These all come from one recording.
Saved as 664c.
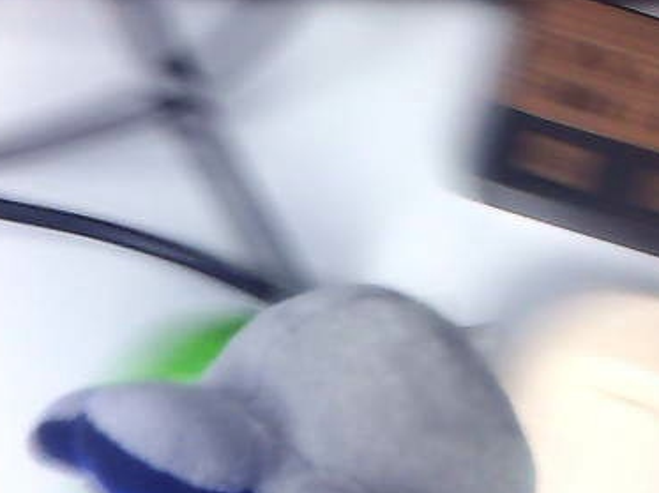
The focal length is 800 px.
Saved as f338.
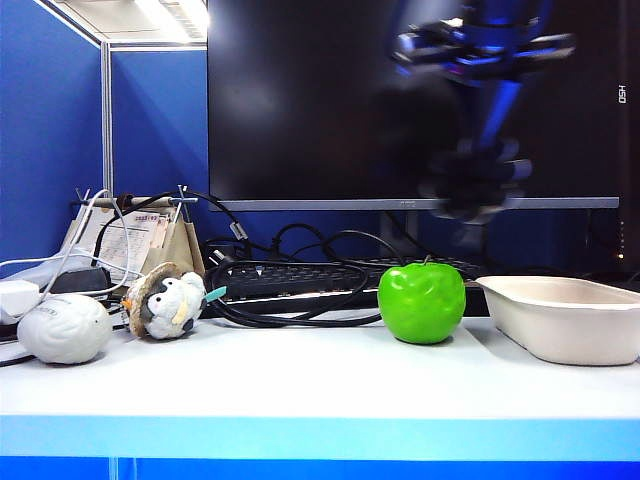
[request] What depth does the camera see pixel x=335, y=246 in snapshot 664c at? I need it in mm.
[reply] 285 mm.
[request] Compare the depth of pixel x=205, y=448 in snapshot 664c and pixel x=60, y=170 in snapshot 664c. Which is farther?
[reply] Pixel x=60, y=170 in snapshot 664c.
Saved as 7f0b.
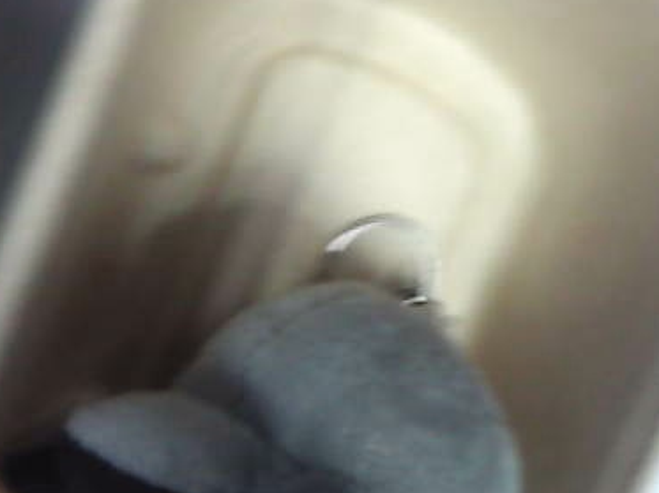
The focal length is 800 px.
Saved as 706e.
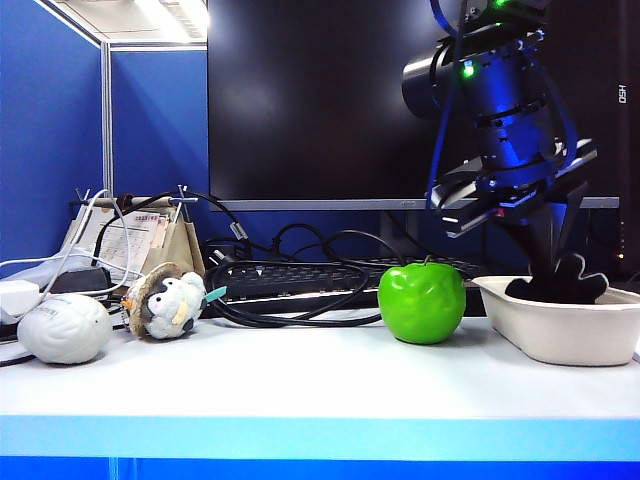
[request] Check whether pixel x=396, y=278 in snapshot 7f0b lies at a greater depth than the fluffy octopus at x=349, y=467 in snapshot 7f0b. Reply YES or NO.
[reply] YES.
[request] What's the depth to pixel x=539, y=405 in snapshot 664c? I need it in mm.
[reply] 277 mm.
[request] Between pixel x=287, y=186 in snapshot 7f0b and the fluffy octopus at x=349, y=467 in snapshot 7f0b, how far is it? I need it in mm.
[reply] 61 mm.
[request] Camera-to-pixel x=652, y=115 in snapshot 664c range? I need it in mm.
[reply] 258 mm.
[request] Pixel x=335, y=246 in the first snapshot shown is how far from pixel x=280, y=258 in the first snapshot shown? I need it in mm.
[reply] 20 mm.
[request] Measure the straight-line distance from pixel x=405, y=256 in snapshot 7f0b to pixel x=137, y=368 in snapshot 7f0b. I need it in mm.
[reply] 55 mm.
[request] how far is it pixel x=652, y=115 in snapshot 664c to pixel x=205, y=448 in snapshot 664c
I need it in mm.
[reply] 210 mm.
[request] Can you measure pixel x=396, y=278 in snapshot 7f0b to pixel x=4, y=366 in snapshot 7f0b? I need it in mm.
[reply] 84 mm.
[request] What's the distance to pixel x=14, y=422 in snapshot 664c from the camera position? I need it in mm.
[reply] 277 mm.
